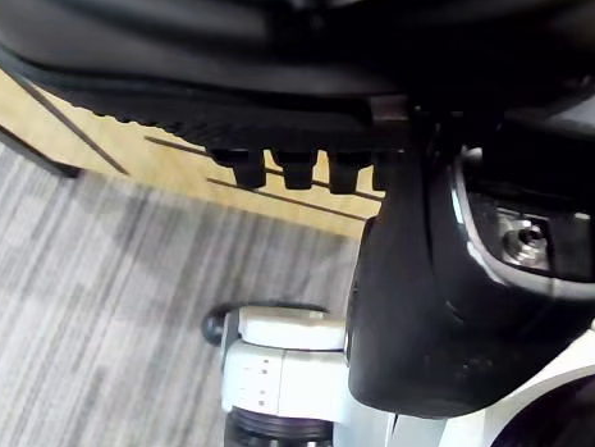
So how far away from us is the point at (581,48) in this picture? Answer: I'd estimate 43 mm.
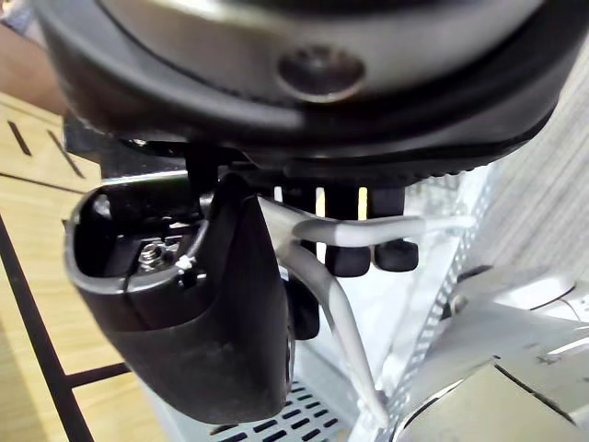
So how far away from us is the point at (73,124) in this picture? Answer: I'd estimate 60 mm.
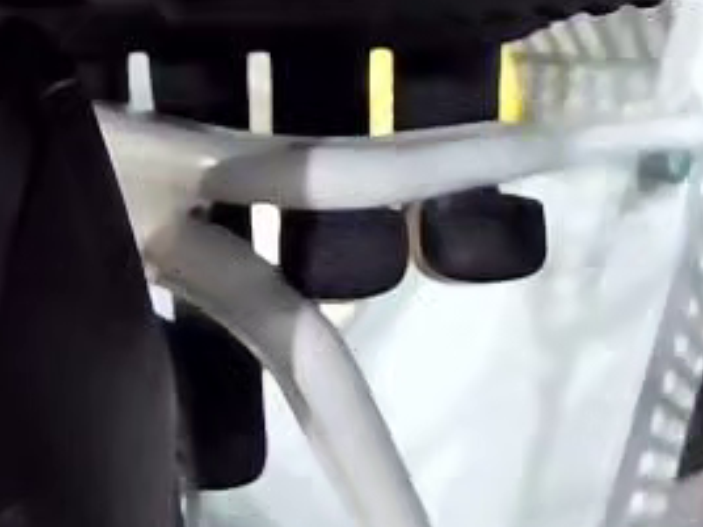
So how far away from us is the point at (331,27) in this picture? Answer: I'd estimate 73 mm.
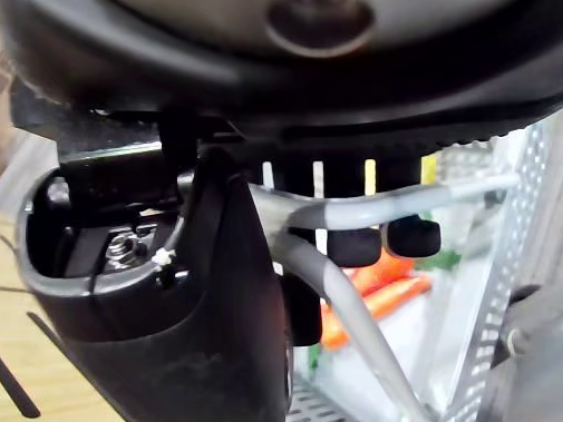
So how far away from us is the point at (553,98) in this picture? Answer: I'd estimate 70 mm.
